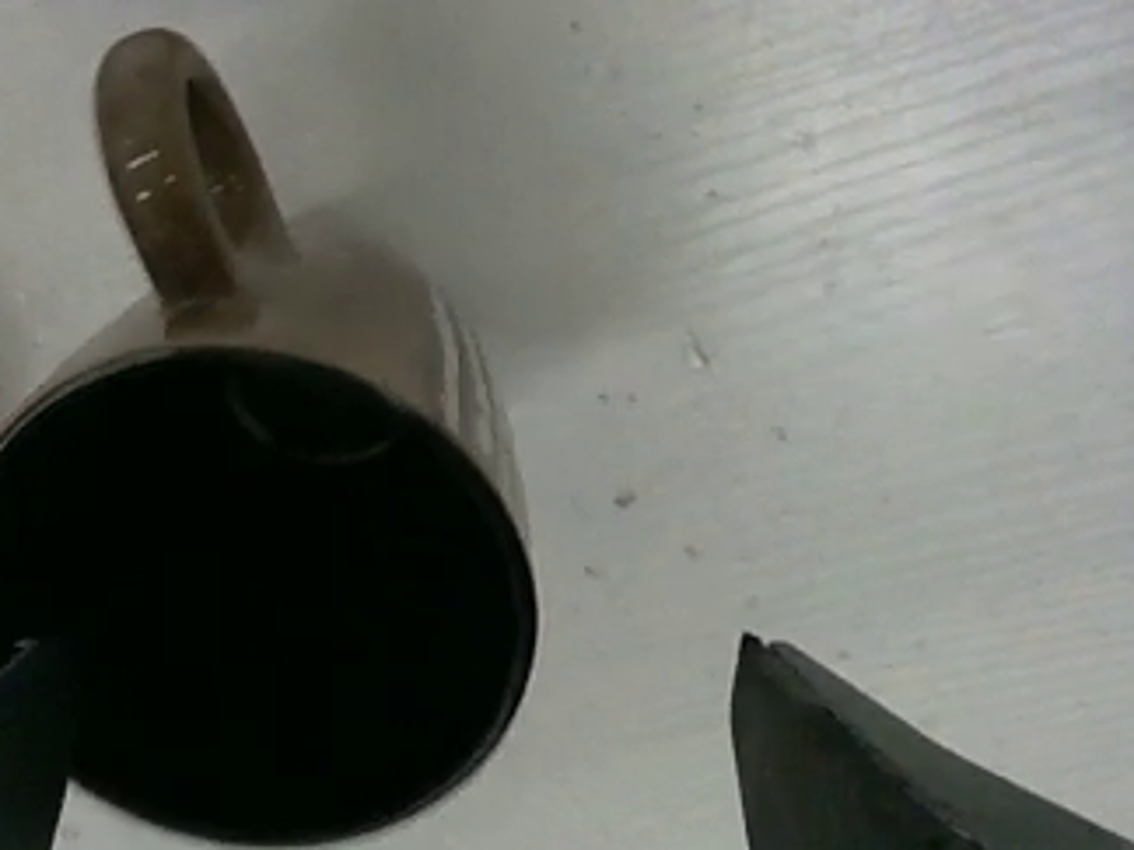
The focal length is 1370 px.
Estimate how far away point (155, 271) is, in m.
0.148
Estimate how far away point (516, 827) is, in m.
0.274
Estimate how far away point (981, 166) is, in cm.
21.0
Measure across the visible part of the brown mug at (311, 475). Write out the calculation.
Actual span ≈ 5.5 cm
Edge pixels: (37, 388), (527, 544)
Span in pixels = √((527 - 37)² + (544 - 388)²) = 514 px
